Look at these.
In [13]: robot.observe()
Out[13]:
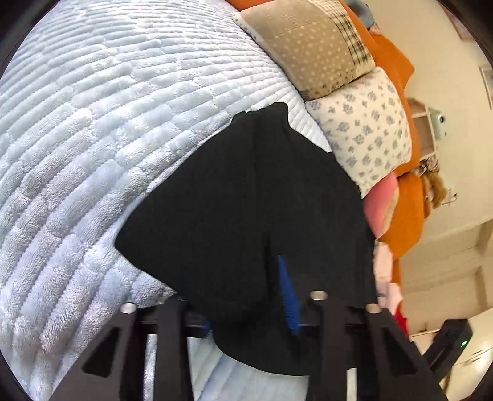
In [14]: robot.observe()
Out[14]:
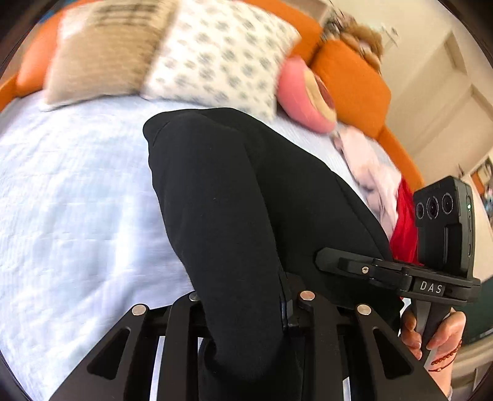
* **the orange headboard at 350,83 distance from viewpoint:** 25.8 in.
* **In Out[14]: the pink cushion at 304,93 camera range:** 19.5 in.
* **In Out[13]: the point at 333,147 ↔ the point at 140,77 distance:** 22.3 in.
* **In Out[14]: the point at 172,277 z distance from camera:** 9.2 in.
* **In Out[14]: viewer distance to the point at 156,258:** 9.4 in.
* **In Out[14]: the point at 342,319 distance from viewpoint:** 2.4 in.
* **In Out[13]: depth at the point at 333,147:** 21.2 in.
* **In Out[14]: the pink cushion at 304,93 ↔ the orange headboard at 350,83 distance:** 17.0 in.
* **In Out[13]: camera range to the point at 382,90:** 16.3 in.
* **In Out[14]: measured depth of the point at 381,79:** 25.9 in.
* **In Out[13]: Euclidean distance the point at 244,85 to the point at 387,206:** 27.8 in.
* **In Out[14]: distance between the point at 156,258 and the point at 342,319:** 9.6 in.
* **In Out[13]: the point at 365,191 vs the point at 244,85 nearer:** The point at 244,85.
